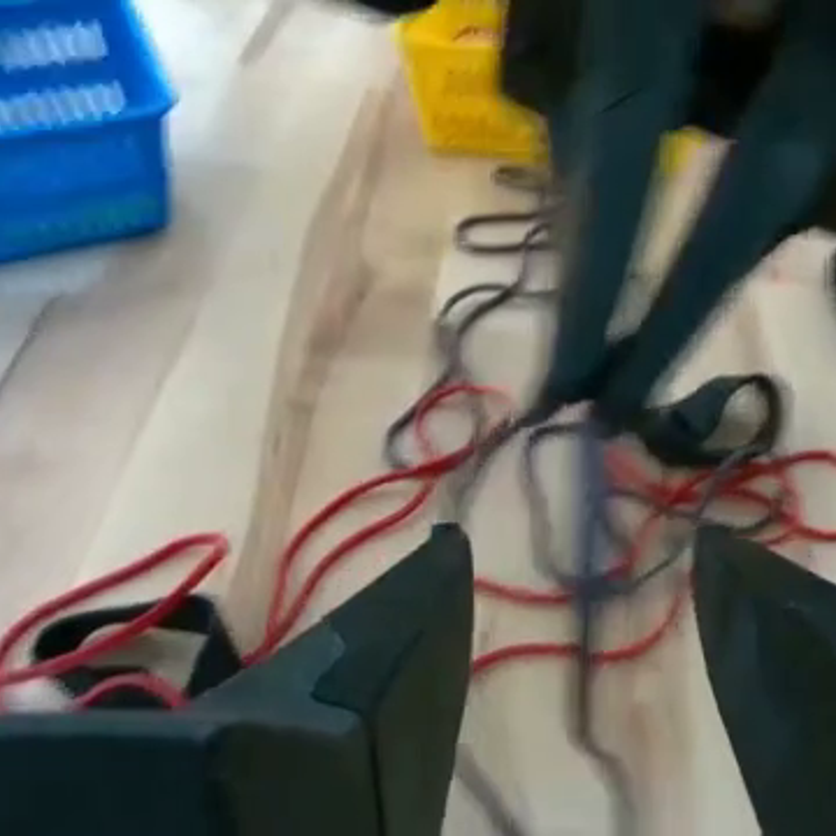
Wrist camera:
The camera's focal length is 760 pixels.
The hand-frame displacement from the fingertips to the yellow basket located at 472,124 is 0.033m left, 0.068m up and 0.285m forward.
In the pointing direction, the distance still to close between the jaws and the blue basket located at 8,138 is 0.173m.
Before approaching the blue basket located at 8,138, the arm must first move 0.183m left and 0.061m up.
